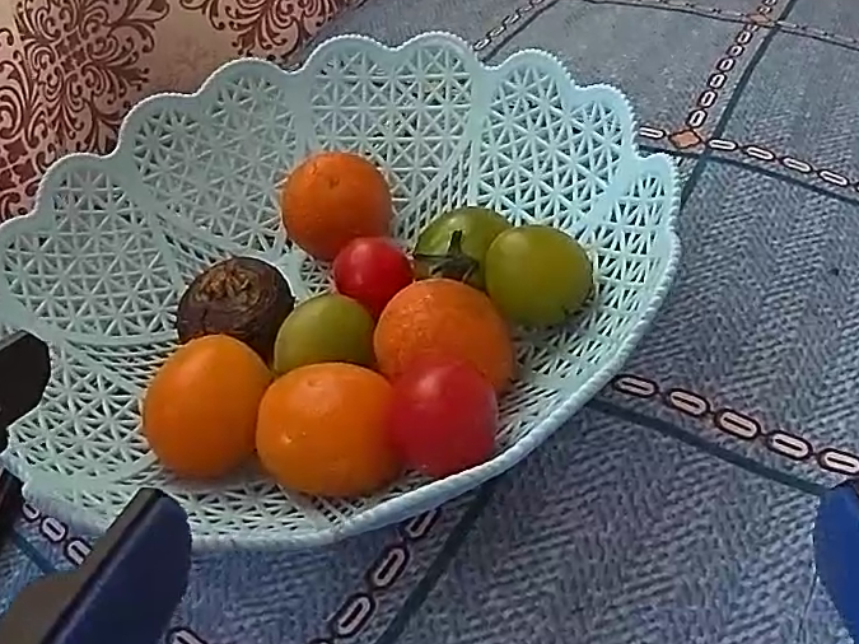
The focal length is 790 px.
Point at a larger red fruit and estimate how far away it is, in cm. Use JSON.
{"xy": [442, 407], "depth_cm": 17.7}
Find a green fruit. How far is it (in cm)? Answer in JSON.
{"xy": [541, 275], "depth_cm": 21.3}
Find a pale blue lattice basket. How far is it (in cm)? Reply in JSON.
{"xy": [96, 270], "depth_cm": 25.0}
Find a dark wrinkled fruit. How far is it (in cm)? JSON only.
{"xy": [243, 298], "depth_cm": 23.2}
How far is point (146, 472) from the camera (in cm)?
19.7
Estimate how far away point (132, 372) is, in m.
0.237
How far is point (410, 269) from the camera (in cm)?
24.1
